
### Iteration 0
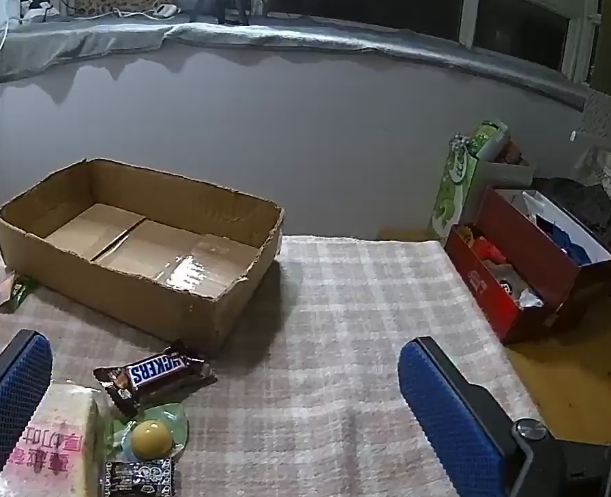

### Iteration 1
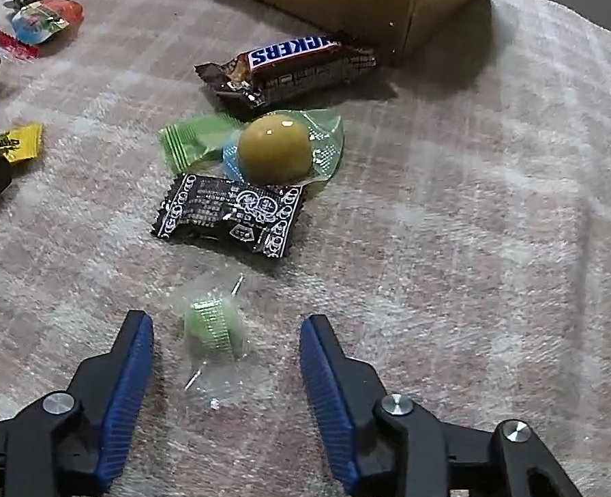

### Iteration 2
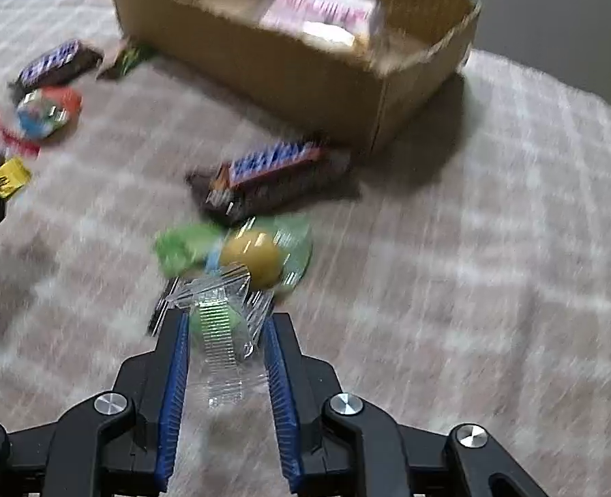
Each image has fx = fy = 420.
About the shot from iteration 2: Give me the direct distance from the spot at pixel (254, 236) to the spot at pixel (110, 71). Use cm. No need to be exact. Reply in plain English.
The estimated distance from the spot at pixel (110, 71) to the spot at pixel (254, 236) is 20 cm.
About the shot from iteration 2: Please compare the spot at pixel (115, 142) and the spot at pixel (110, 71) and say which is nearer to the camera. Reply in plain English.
Measured from the camera, the closer of the spot at pixel (115, 142) and the spot at pixel (110, 71) is the spot at pixel (115, 142).
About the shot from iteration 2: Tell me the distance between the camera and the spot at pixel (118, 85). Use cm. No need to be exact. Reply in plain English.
Seen from the camera, the spot at pixel (118, 85) lies at a depth of 27 cm.
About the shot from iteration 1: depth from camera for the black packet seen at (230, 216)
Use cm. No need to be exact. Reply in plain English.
Along the camera's viewing axis, the black packet seen at (230, 216) is 14 cm out.
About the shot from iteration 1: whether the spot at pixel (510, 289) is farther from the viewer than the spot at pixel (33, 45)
nope
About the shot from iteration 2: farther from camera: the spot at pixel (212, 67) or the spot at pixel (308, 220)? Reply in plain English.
As for the spot at pixel (212, 67) and the spot at pixel (308, 220), the farther away is the spot at pixel (212, 67).
